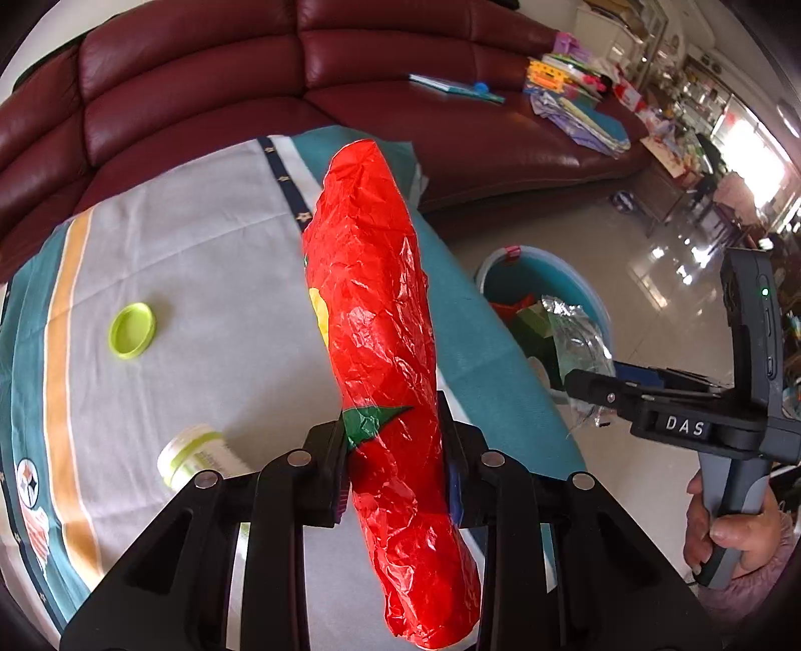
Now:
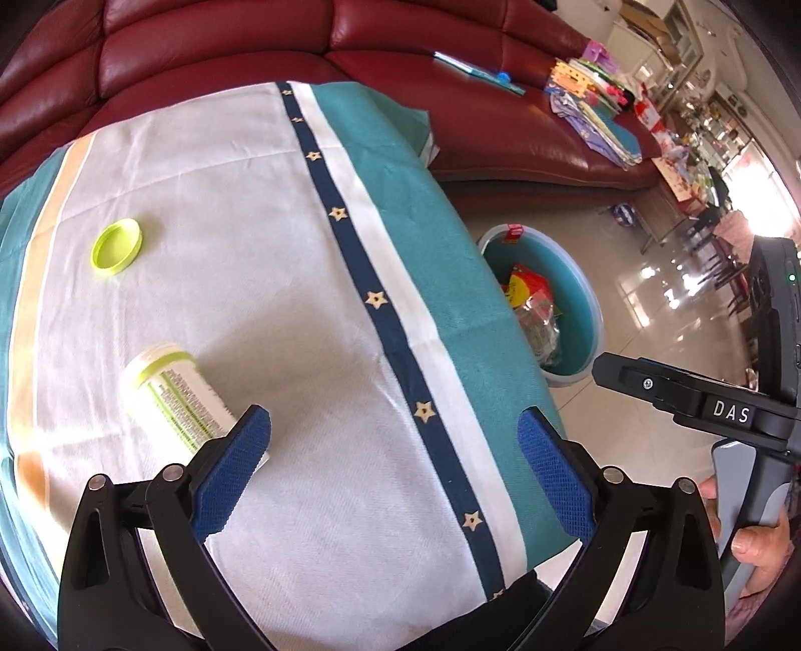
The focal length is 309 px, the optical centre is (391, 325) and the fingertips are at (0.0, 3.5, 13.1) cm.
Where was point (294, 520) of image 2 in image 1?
[329, 564]
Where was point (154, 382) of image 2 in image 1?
[189, 463]
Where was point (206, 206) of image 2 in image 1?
[210, 282]
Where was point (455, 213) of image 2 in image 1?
[449, 252]
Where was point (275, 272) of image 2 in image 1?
[284, 342]
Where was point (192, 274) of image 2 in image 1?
[208, 352]
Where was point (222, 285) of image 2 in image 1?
[237, 359]
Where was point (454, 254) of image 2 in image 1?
[451, 297]
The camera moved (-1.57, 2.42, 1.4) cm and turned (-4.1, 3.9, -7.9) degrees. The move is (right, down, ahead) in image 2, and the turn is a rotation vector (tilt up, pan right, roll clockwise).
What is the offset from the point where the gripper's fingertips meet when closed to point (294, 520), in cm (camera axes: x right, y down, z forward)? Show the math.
Match in image 1: (329, 564)
Lens distortion: too large to triangulate
Depth ≈ 15.7 cm
Right of the camera ≈ -6.0 cm
Down from the camera ≈ 12.1 cm
Offset = (right, down, depth) − fingertips = (-6.0, 12.1, 15.7) − (0.0, 3.5, 13.1) = (-6.0, 8.6, 2.6) cm
Would closing now pinch that exact spot? no
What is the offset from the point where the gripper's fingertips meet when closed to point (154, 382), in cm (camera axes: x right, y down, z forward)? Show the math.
Match in image 1: (189, 463)
Lens distortion: too large to triangulate
Depth ≈ 12.3 cm
Right of the camera ≈ -12.3 cm
Down from the camera ≈ 2.9 cm
Offset = (right, down, depth) − fingertips = (-12.3, 2.9, 12.3) − (0.0, 3.5, 13.1) = (-12.3, -0.6, -0.8) cm
Would closing now pinch that exact spot? no
